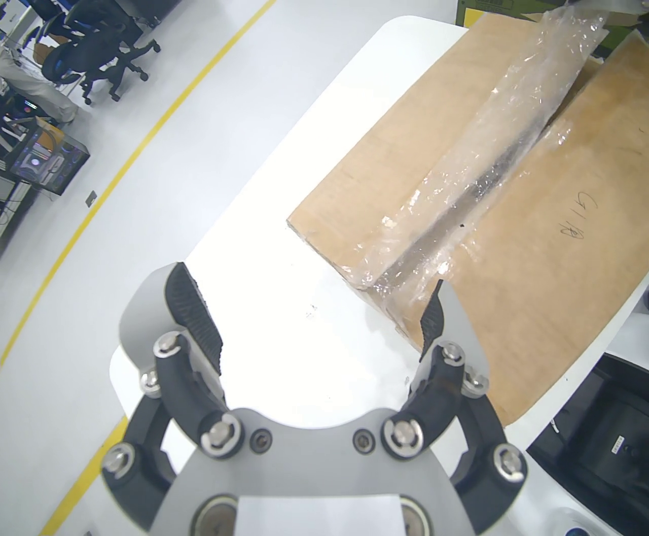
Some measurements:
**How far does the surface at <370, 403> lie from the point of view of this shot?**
The surface at <370, 403> sits about 329 millimeters away.

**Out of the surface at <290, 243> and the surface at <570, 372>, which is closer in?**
the surface at <570, 372>

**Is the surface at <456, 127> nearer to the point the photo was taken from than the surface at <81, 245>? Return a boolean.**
True

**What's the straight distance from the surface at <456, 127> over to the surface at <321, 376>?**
The distance is about 340 millimeters.

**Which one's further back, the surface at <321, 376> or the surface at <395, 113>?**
The surface at <321, 376> is further.

